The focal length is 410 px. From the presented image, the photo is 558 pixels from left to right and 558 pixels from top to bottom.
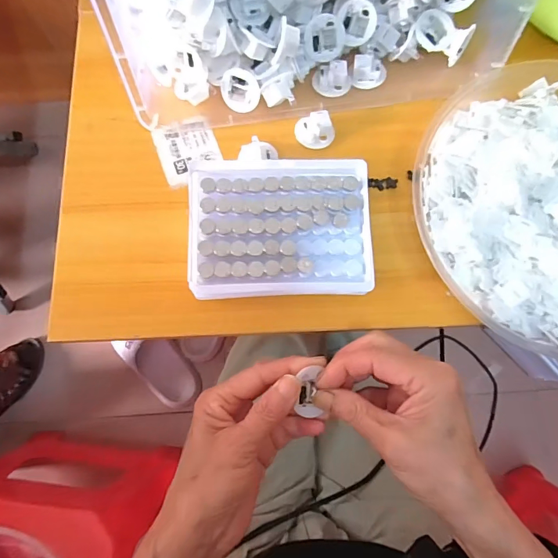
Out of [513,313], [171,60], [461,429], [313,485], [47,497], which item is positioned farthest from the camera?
[47,497]

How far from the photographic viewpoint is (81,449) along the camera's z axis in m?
0.716

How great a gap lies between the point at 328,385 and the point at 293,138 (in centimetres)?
20.6

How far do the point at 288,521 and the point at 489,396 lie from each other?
549 millimetres

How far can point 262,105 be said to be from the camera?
337 millimetres

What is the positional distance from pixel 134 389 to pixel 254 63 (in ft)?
2.197

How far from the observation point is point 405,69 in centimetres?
35.7

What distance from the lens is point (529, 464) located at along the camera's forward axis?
769 mm

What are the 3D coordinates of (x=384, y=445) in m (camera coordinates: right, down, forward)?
(0.061, 0.095, 0.234)

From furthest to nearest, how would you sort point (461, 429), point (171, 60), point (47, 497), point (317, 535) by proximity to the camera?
point (47, 497), point (317, 535), point (171, 60), point (461, 429)

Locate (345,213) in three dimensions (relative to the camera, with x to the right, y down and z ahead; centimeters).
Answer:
(4.8, -4.7, 29.7)

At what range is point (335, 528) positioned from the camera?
1.302 feet

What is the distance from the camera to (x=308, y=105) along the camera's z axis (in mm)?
342

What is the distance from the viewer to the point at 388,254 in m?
0.326

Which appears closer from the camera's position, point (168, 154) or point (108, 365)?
point (168, 154)

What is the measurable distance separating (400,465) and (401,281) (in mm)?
141

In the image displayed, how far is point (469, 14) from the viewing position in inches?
13.29

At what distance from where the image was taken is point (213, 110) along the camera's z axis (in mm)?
345

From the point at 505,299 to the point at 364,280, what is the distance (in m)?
0.103

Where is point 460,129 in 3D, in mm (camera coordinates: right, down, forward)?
(145, -120, 328)

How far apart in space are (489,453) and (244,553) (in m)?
0.587

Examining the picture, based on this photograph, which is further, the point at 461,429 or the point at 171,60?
the point at 171,60

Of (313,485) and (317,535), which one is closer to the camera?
(317,535)
